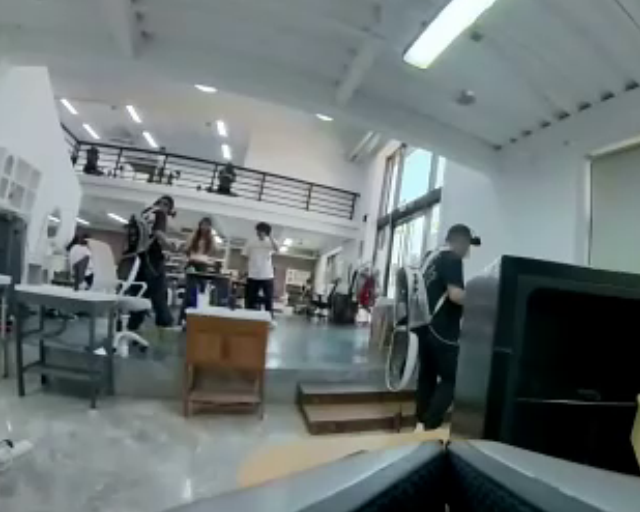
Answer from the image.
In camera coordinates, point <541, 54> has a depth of 1.66 m.
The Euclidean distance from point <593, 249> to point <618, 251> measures 0.24 m.
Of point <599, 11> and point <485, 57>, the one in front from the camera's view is point <599, 11>.
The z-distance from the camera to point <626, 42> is 1.19 m.
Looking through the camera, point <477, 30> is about 1.71 m away.
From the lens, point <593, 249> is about 1.95 m away.
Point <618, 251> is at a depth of 1.71 m.
